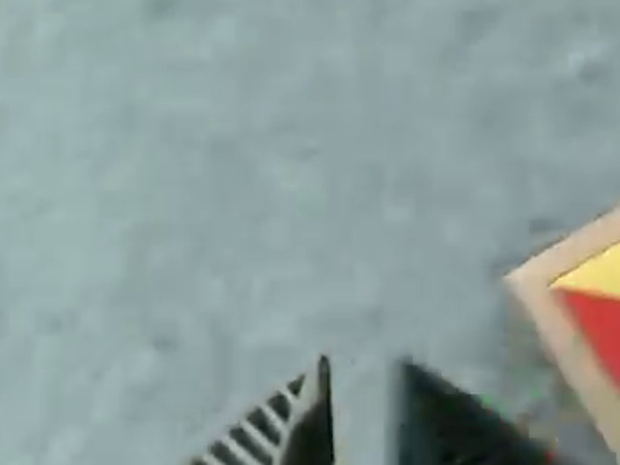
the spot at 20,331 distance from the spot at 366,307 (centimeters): 14.5
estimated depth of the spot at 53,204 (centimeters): 35.4
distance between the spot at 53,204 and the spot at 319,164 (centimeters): 12.2
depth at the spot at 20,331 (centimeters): 33.2
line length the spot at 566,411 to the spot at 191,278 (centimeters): 14.4
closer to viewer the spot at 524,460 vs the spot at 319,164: spot at 524,460
